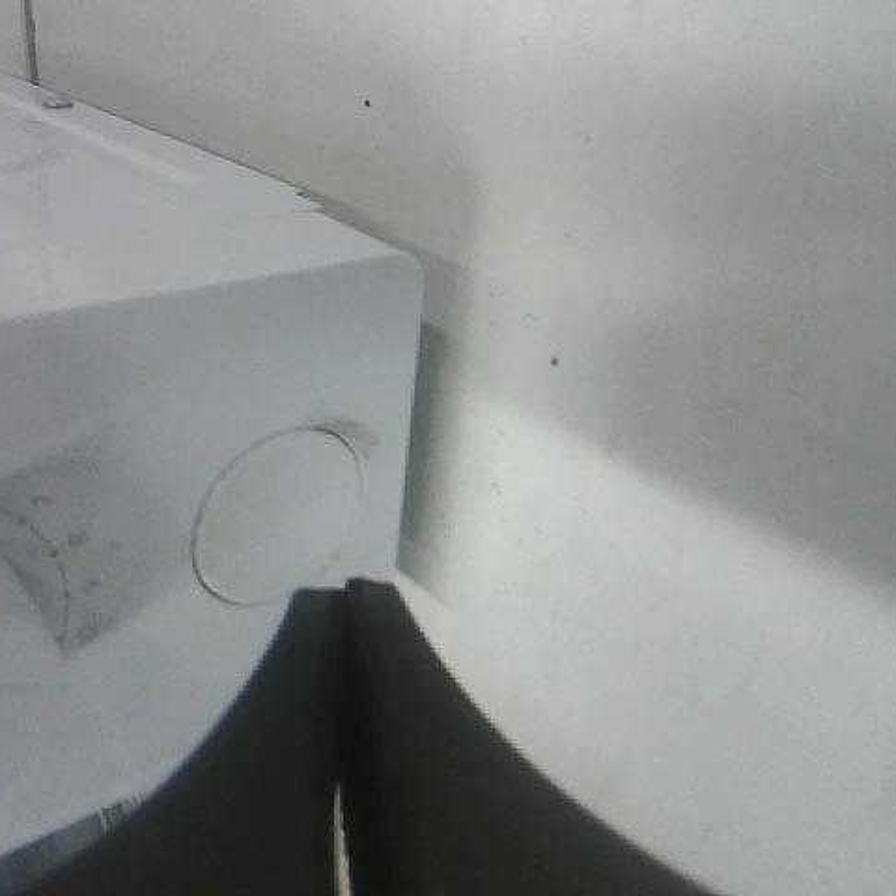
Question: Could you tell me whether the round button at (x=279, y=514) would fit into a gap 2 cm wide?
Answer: no

